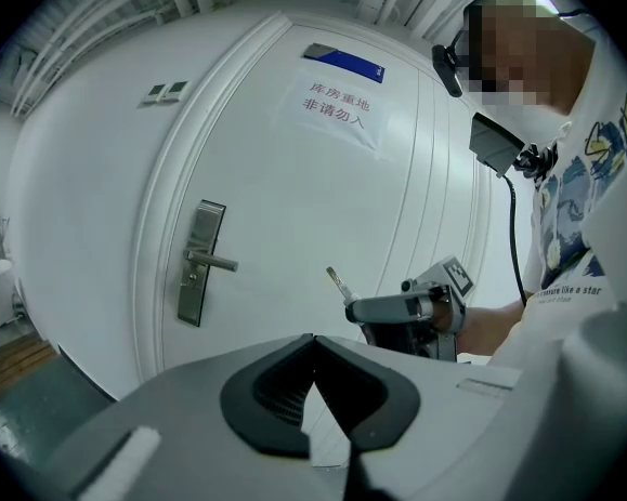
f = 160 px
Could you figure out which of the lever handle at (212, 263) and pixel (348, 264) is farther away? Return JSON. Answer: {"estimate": "pixel (348, 264)"}
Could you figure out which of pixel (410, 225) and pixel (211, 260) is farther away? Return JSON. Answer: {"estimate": "pixel (410, 225)"}
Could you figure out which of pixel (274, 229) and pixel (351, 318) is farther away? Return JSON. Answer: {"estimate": "pixel (274, 229)"}
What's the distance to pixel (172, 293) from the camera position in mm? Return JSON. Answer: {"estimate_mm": 344}
